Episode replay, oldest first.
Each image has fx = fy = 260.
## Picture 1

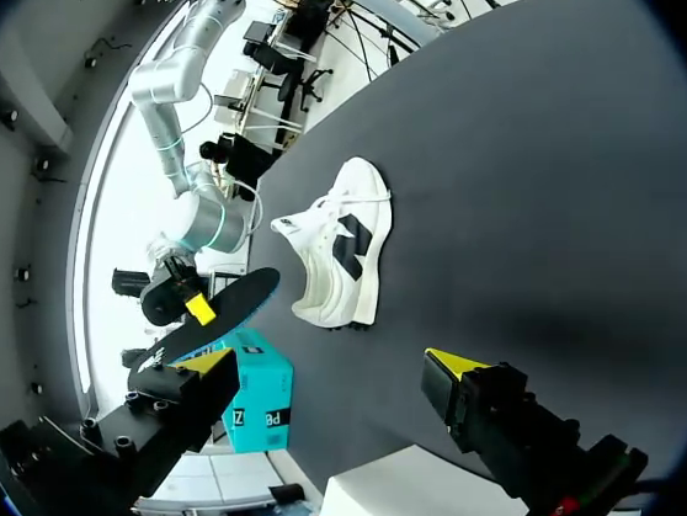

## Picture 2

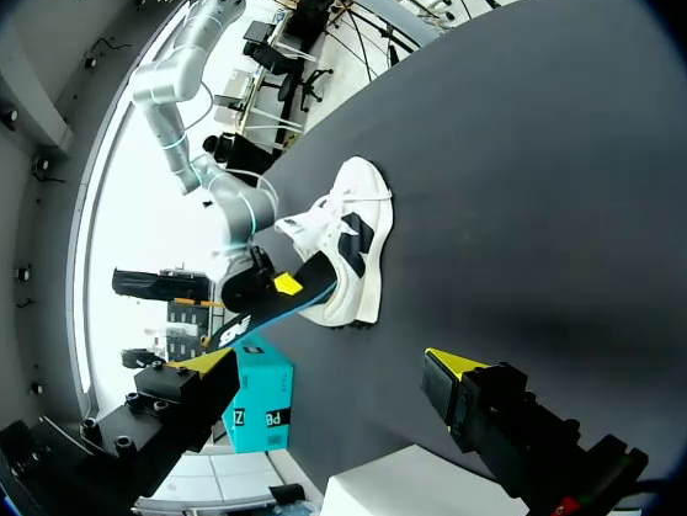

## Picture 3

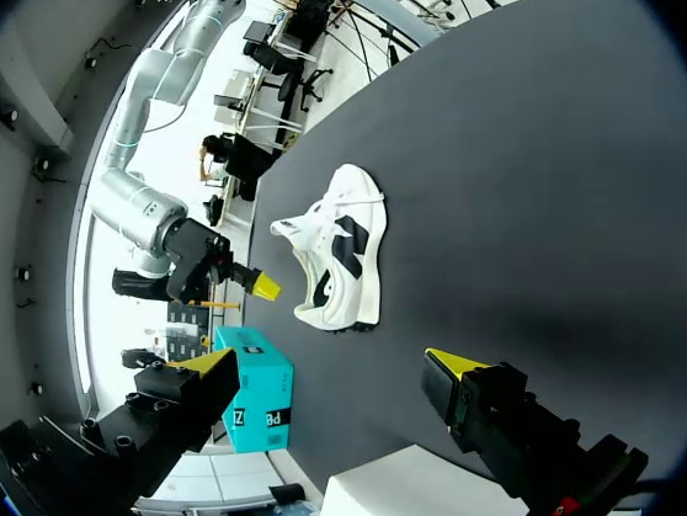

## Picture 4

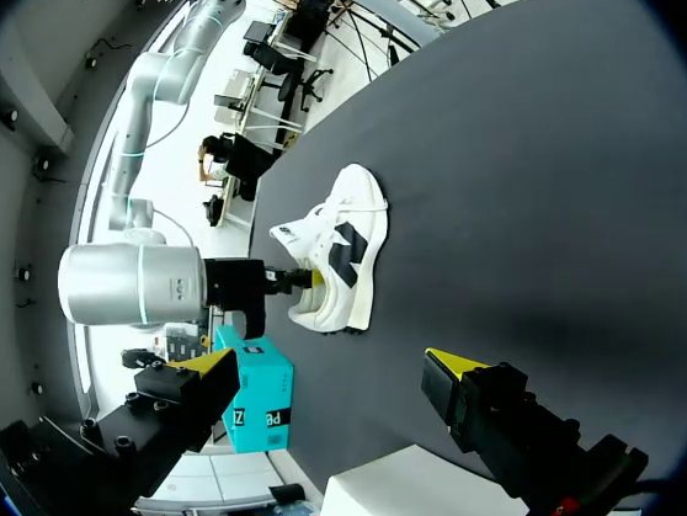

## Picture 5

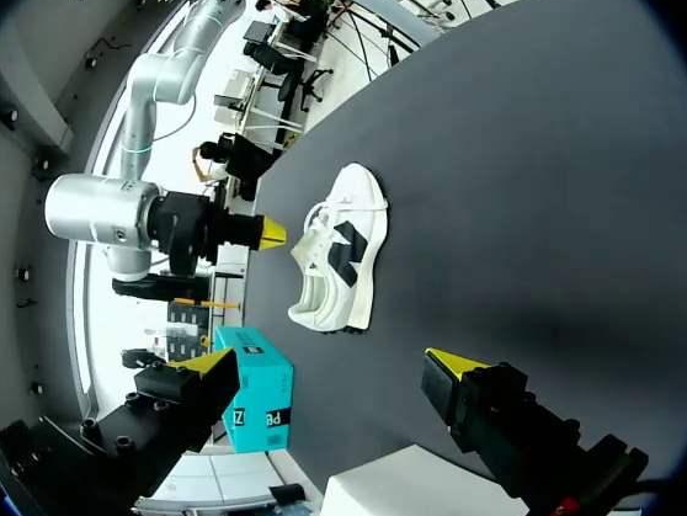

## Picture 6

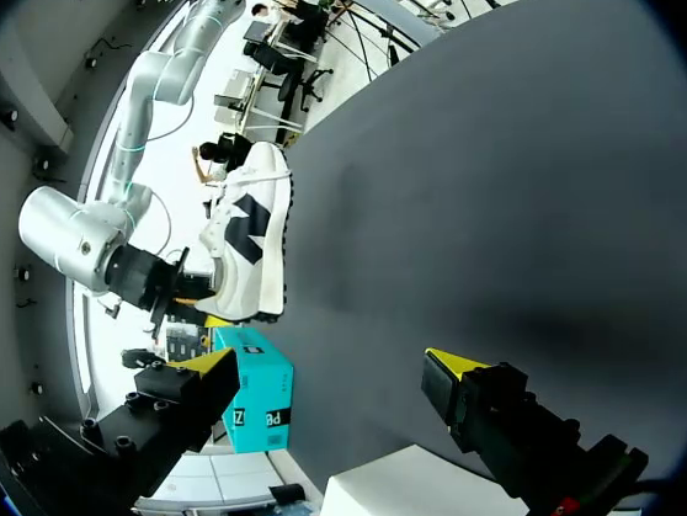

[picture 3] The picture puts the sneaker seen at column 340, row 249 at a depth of fifteen inches.
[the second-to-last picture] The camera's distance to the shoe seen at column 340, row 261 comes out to fifteen inches.
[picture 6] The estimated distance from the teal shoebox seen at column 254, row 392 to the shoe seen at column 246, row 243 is seventeen inches.
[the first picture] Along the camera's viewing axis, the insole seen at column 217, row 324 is eleven inches out.
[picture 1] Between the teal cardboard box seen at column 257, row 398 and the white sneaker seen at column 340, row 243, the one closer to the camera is the white sneaker.
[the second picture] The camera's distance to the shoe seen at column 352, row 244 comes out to fifteen inches.
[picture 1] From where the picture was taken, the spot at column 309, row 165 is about twenty-eight inches away.
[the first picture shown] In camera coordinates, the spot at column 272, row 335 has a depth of thirty inches.
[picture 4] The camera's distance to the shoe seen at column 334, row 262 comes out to fifteen inches.
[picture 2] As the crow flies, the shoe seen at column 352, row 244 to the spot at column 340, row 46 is one hundred thirty-seven inches.
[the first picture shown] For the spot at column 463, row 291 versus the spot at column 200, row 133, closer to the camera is the spot at column 463, row 291.
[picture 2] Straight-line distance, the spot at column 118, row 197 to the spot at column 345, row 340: one hundred forty inches.
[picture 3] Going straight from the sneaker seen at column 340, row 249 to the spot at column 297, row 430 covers twenty inches.
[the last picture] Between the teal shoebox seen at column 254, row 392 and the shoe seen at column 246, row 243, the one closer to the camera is the shoe.
